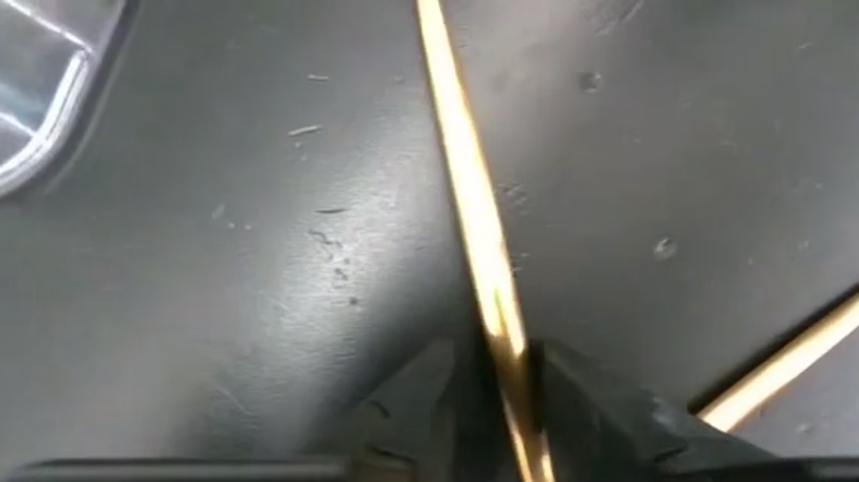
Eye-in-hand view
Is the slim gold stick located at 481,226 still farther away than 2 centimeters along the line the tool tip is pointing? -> no
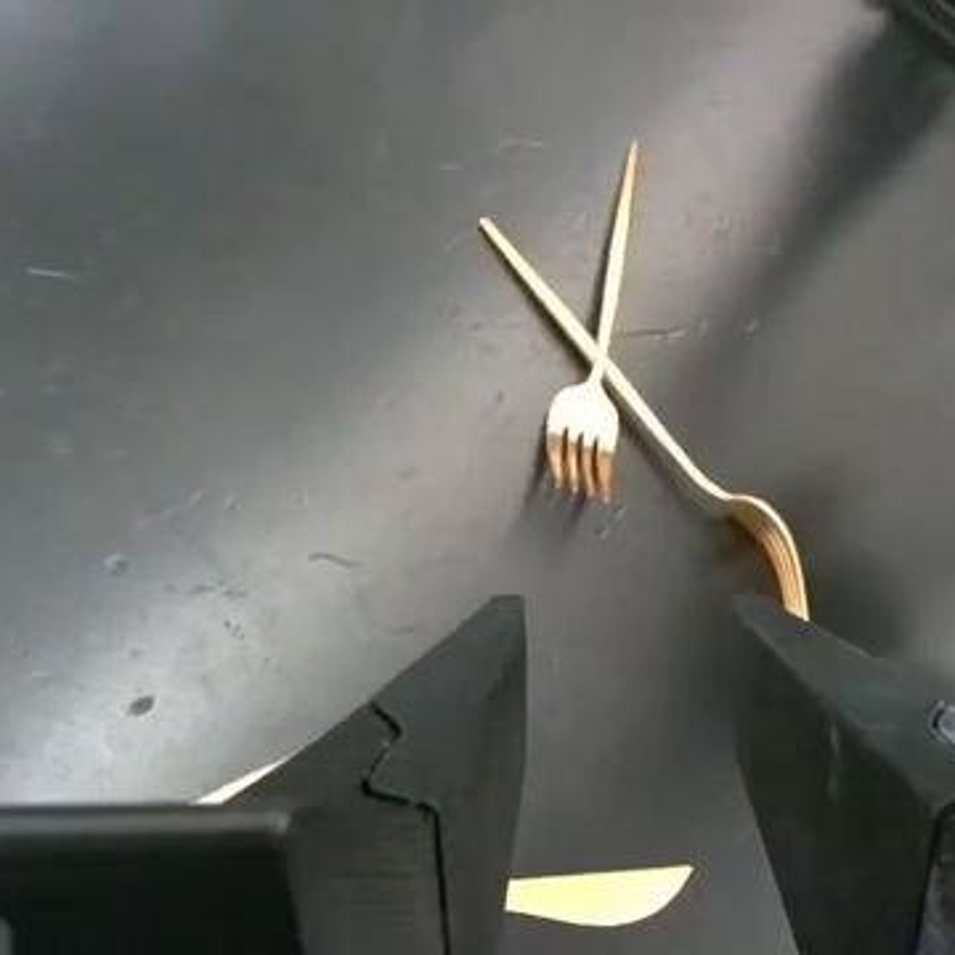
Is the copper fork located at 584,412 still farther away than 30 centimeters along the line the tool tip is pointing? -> no
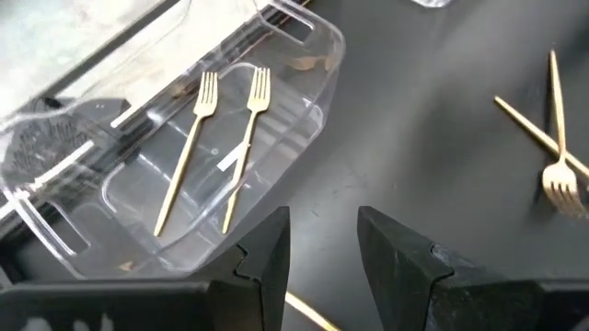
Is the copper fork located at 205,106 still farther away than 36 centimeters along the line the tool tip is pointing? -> no
